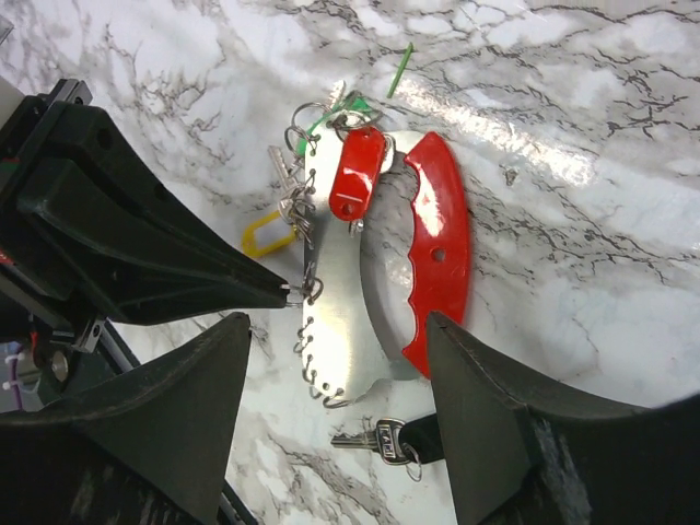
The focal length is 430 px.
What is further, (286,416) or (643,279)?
(286,416)

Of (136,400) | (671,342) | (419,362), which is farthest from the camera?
(419,362)

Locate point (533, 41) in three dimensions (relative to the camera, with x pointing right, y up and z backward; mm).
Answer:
(78, 97, -184)

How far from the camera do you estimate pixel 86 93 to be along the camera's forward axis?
0.565 feet

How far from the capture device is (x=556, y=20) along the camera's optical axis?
0.585 feet

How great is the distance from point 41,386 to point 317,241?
0.422 meters

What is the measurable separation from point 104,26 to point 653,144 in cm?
41.7

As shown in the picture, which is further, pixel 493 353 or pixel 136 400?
pixel 493 353

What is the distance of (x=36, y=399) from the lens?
0.471 meters

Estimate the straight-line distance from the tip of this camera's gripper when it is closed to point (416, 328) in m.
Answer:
0.075

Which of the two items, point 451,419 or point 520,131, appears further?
point 520,131

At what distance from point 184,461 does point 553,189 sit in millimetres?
169

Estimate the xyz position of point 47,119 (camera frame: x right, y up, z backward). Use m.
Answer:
(-0.108, 0.051, -0.150)

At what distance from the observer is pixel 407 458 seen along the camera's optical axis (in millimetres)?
224

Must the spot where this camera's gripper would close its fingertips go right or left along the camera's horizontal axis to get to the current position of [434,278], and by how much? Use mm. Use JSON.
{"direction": "right", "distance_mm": 45}

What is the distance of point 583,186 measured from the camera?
176 mm

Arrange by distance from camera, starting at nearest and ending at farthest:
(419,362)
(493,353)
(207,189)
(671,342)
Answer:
(493,353) < (671,342) < (419,362) < (207,189)

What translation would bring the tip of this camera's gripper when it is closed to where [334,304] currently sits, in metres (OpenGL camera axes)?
(-0.004, -0.001, -0.080)

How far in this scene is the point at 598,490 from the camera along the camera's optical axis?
0.165 ft

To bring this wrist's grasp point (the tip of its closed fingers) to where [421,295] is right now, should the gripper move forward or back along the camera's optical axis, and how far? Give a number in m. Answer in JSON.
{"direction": "forward", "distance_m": 0.057}

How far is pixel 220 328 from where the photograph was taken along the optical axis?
4.89 inches

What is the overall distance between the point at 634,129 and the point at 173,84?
0.299 metres

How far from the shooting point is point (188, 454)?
0.094 m

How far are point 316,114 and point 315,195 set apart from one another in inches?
2.03

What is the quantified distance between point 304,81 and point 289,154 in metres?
0.043

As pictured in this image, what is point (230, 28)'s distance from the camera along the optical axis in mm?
282

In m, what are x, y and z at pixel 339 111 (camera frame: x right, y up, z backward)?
(-0.007, 0.082, -0.230)
